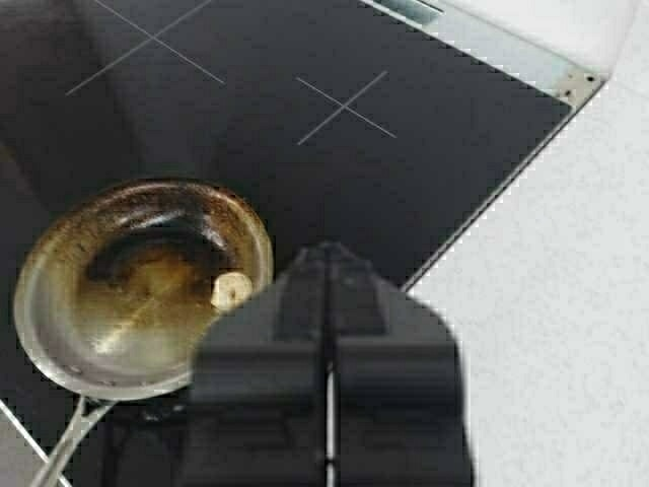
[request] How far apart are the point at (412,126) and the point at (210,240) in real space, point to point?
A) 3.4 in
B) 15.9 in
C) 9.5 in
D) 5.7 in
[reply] C) 9.5 in
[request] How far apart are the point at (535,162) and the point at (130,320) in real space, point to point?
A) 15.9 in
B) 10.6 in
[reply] A) 15.9 in
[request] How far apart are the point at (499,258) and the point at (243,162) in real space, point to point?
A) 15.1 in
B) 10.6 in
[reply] B) 10.6 in
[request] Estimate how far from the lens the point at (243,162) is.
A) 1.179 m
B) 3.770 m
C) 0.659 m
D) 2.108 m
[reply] C) 0.659 m
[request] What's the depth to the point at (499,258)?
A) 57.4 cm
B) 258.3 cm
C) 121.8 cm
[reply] A) 57.4 cm
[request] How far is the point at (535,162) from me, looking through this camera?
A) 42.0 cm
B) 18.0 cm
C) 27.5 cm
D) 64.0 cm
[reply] D) 64.0 cm
